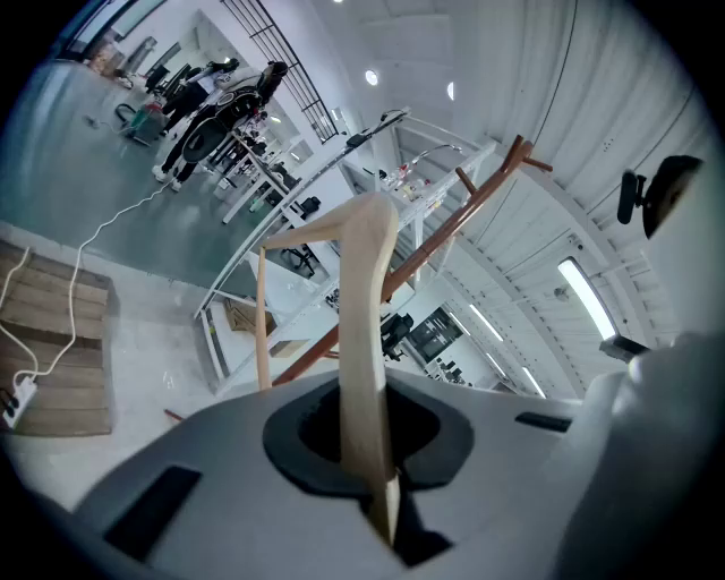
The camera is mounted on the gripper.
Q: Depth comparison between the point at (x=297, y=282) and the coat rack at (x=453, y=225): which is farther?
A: The point at (x=297, y=282) is deeper.
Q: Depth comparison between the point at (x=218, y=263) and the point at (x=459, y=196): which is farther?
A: The point at (x=218, y=263) is deeper.
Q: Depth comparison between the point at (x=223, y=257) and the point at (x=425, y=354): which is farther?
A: The point at (x=425, y=354) is deeper.
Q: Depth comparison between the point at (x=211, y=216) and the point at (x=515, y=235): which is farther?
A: The point at (x=515, y=235) is deeper.
